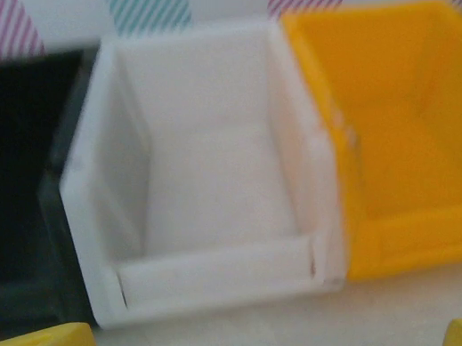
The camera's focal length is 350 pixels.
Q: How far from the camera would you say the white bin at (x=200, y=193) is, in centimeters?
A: 24.9 centimeters.
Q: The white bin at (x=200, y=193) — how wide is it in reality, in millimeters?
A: 119 millimeters.
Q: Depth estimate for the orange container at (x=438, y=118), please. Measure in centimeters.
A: 26.4 centimeters.
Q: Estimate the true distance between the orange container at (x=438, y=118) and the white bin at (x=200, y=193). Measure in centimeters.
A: 18.7 centimeters.
